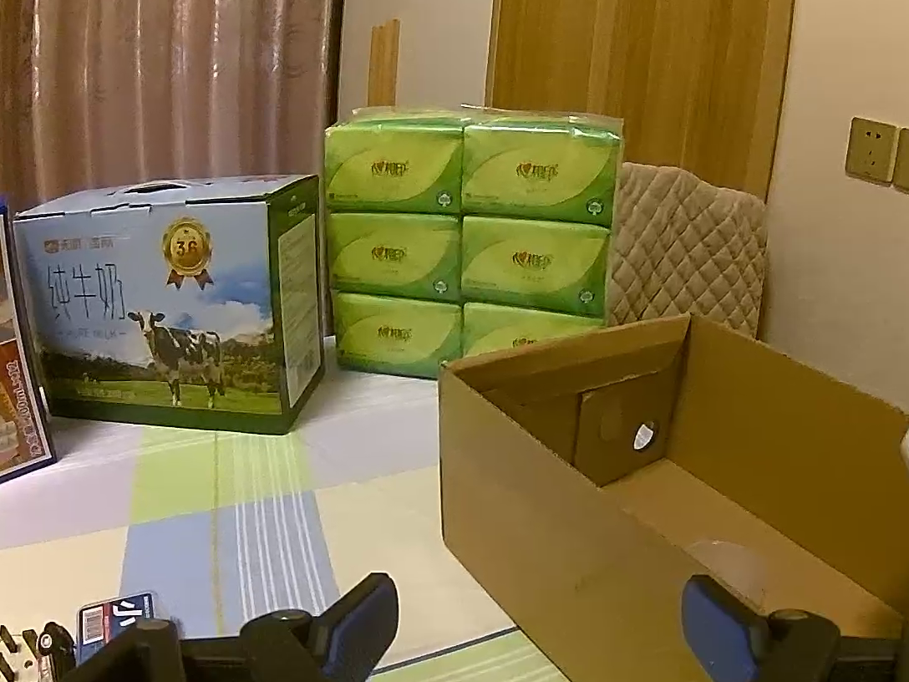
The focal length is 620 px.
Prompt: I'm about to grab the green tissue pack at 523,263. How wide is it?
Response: around 0.076 m

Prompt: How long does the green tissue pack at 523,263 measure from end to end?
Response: around 0.126 m

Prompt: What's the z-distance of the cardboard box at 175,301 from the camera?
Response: around 0.427 m

